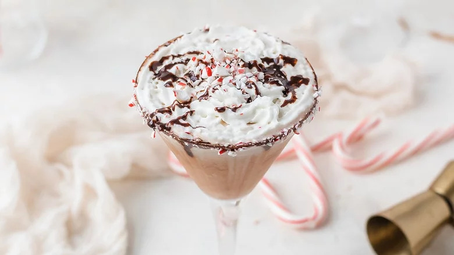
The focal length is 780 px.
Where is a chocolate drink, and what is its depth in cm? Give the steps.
Position in the image: (227, 103)
Edges: (134, 99), (316, 108)
Size in pixels = √((316 − 134)² + (108 − 99)²) = 182 px
Physical size ≈ 10.0 cm
Depth = focal length × physical size / size in pixels = 780 × 10.0 / 182 = 42.9 cm
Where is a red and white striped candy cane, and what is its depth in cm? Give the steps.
Position in the image: (314, 186)
Edges: (298, 227), (301, 135)
Size in pixels = √((301 − 298)² + (227 − 135)²) = 92 px
Physical size ≈ 6.7 cm
Depth = focal length × physical size / size in pixels = 780 × 6.7 / 92 = 56.8 cm
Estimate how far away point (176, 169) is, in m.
0.59
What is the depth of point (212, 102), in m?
0.42
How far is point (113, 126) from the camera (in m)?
0.60
